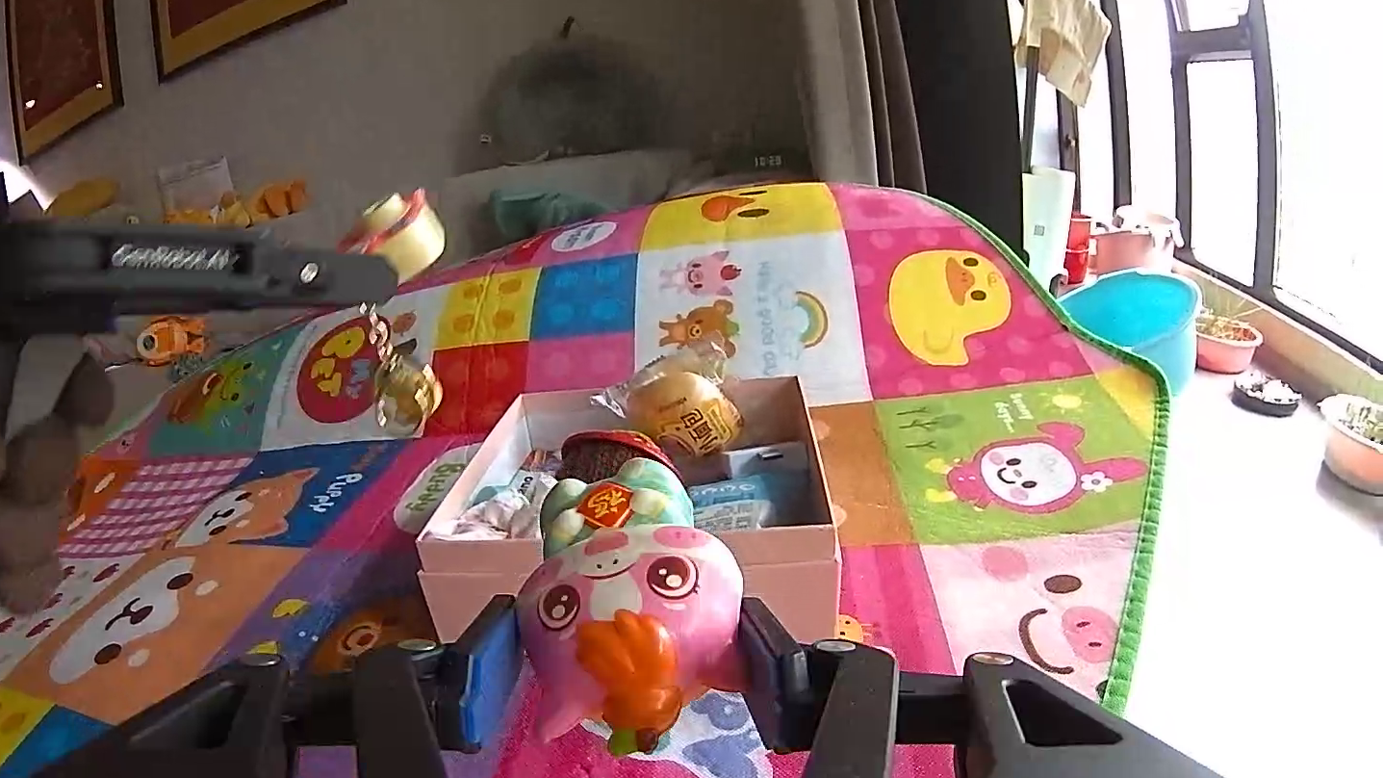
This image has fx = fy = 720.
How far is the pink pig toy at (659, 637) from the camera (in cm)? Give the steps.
Real size ≈ 3.5 cm
Opposite edges: (525, 649), (736, 631)
Size in pixels = √((736 - 525)² + (649 - 631)²) = 212 px
Distance = focal length × real size / size in pixels = 720 × 3.5 / 212 = 11.9 cm
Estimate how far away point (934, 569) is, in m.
0.367
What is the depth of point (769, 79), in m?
1.319
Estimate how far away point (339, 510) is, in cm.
52.8
